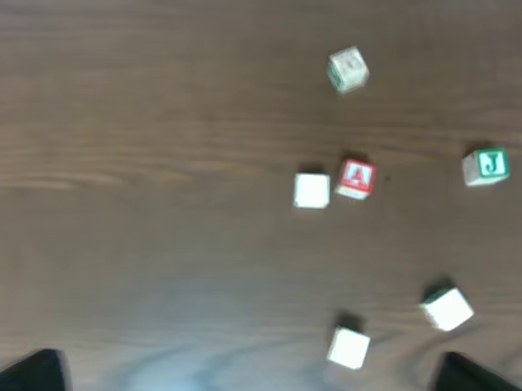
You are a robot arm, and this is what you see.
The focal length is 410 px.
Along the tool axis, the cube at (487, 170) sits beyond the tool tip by 12.8 inches.
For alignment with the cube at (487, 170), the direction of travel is right.
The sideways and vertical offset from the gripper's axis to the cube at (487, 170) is 9.6 inches right and 2.3 inches down.
